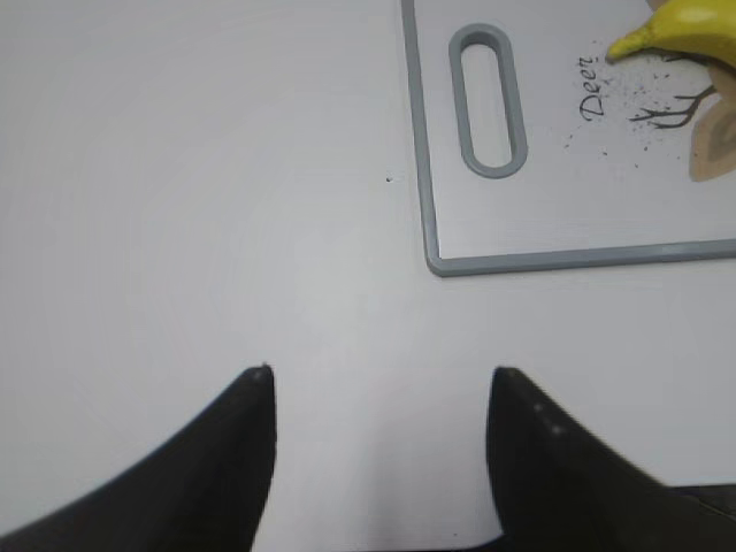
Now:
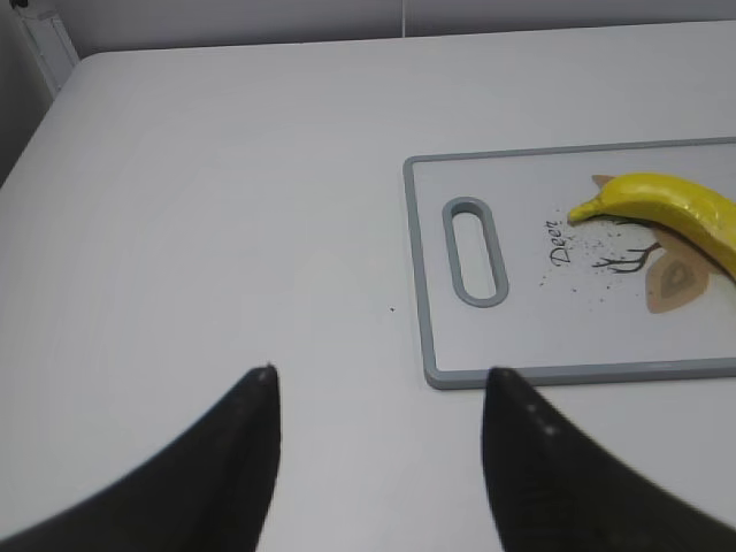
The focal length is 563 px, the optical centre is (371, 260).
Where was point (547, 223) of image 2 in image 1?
[580, 61]
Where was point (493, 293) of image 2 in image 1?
[509, 160]
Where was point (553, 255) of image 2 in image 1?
[584, 106]
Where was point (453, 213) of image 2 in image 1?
[463, 45]
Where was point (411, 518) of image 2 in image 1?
[409, 417]
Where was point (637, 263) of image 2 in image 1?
[684, 116]
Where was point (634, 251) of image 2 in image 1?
[682, 98]
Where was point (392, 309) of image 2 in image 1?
[389, 180]
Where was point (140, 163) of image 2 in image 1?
out of view
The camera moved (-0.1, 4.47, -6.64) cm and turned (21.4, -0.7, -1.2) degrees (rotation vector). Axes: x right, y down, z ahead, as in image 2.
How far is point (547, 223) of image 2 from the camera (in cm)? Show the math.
Match in image 1: (580, 61)
Lens distortion: small
Without the rotation = (580, 61) rotated by (-21.4, 0.7, 1.2) degrees = (578, 283)
Disparity in y = 283 - 223 = 60 px
Pixels from centre = 283 - 260 = 23 px
Depth = (focal length × move down - pixels from centre × move ahead) / disparity = (563 × 4.47 - 23 × (-6.64)) / 60 = (2516.61 - (-152.72)) / 60 = 2669.33 / 60 = 44.5 cm
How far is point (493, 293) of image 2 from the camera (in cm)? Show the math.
Match in image 1: (509, 160)
Lens distortion: small
Without the rotation = (509, 160) rotated by (-21.4, 0.7, 1.2) degrees = (517, 376)
Disparity in y = 376 - 293 = 83 px
Pixels from centre = 376 - 260 = 116 px
Depth = (focal length × move down - pixels from centre × move ahead) / disparity = (563 × 4.47 - 116 × (-6.64)) / 83 = (2516.61 - (-770.24)) / 83 = 3286.85 / 83 = 39.6 cm
